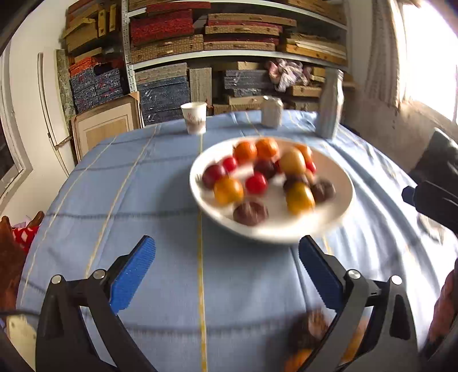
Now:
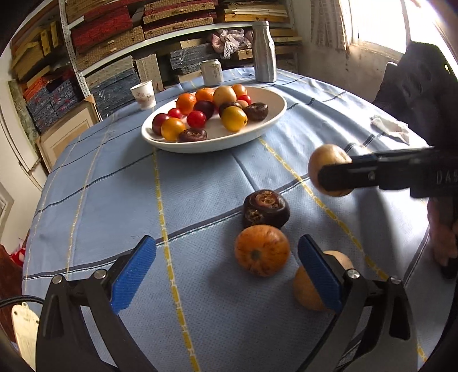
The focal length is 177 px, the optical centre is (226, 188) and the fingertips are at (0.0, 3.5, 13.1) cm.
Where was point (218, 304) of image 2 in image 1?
out of view
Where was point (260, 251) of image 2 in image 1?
out of view
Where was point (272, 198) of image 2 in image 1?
[321, 321]
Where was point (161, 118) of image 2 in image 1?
[217, 172]
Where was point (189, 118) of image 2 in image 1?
[249, 183]
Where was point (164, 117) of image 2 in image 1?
[220, 170]
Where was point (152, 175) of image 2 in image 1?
[194, 245]
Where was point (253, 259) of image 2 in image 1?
out of view
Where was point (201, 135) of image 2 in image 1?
[263, 216]
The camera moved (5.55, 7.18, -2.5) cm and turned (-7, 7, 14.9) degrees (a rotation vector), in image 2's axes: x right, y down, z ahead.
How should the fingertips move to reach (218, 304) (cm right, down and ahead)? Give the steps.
In image 1: out of view, so can't triangulate
Depth by eye ≈ 11.4 cm
Right of the camera ≈ -0.6 cm
Down from the camera ≈ 8.8 cm
From the fingertips = (right, down, depth) - fingertips = (-0.6, 8.8, 11.4) - (0.0, 3.5, 13.1) = (-0.6, 5.3, -1.7) cm
Would the fingertips close on that exact spot? no
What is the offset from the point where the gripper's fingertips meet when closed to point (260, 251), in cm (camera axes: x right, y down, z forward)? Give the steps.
In image 1: out of view, so can't triangulate
Depth by eye ≈ 11.1 cm
Right of the camera ≈ 2.3 cm
Down from the camera ≈ 4.2 cm
From the fingertips = (right, down, depth) - fingertips = (2.3, 4.2, 11.1) - (0.0, 3.5, 13.1) = (2.3, 0.7, -2.0) cm
Would the fingertips close on that exact spot? maybe
